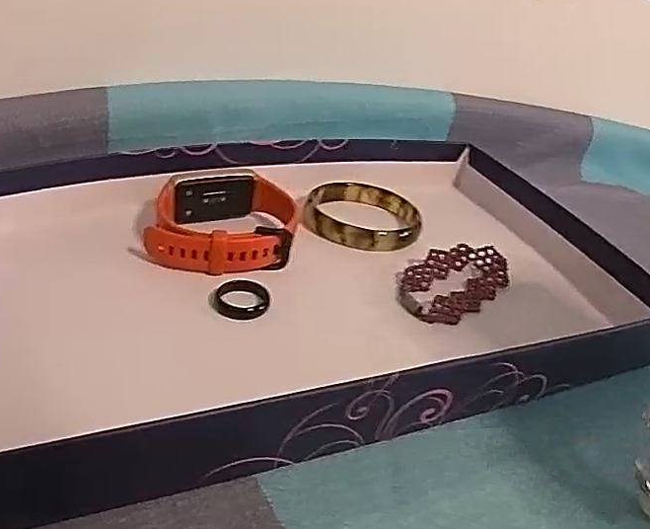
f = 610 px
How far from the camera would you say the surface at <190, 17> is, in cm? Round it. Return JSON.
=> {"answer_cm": 36}
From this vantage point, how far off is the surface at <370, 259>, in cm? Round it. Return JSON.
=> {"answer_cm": 29}
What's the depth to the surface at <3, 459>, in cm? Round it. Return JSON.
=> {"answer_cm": 12}
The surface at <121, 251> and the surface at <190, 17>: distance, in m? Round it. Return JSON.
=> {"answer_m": 0.18}
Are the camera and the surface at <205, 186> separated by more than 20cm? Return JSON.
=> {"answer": true}
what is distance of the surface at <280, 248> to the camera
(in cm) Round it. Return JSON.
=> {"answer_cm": 26}
